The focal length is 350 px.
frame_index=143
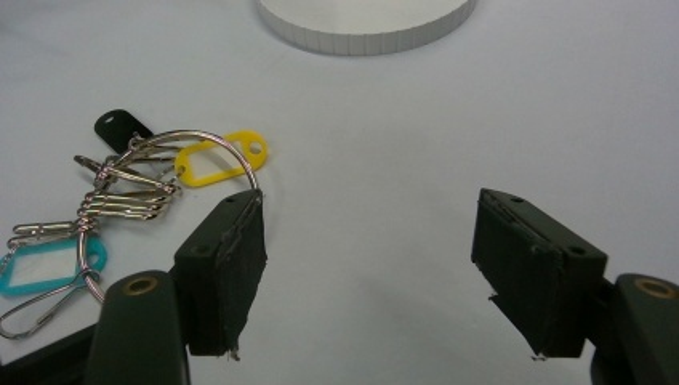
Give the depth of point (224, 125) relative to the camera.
I'd say 20.4 cm.
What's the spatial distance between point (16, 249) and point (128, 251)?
About 5.0 cm, straight-line.
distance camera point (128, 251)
16.6 cm, roughly.
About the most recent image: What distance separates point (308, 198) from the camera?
The depth is 17.5 cm.
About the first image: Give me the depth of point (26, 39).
Looks like 26.3 cm.
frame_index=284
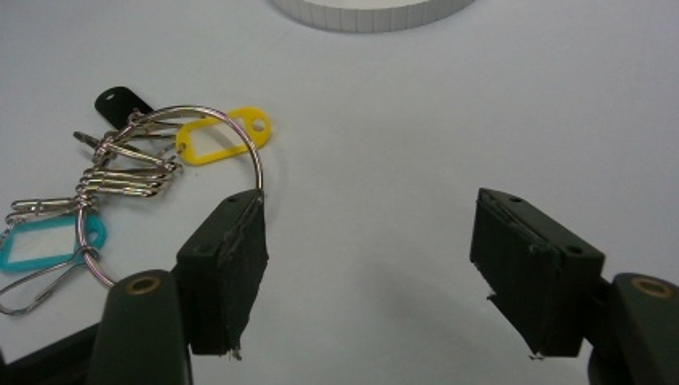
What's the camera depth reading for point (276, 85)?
Looks like 20.2 cm.
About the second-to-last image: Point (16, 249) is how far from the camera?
16.1 cm from the camera.
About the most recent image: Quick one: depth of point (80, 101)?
It's roughly 20.8 cm from the lens.
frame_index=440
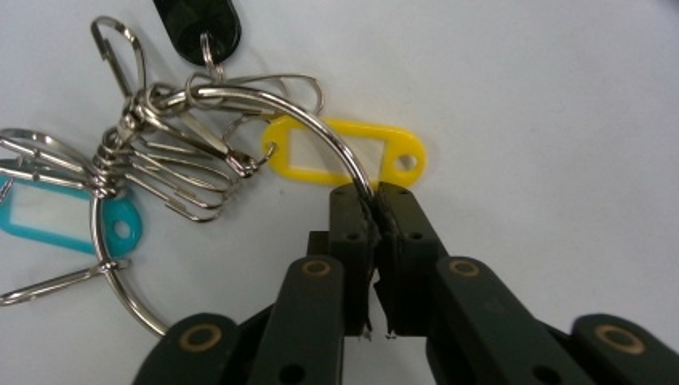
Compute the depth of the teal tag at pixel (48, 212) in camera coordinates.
Its depth is about 11.0 cm.
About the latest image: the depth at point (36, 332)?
I'd say 11.9 cm.
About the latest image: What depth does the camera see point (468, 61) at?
Roughly 10.5 cm from the viewpoint.
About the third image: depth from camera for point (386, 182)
10.3 cm from the camera.
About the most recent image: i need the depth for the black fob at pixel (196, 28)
It's roughly 10.3 cm from the lens.
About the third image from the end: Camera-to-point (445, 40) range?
22.9 cm.
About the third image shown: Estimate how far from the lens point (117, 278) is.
Maybe 11.2 cm.
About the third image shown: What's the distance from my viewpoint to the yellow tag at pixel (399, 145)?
It's 9.8 cm away.
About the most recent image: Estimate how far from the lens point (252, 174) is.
About 10.5 cm from the camera.
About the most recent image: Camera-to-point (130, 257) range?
About 11.5 cm from the camera.
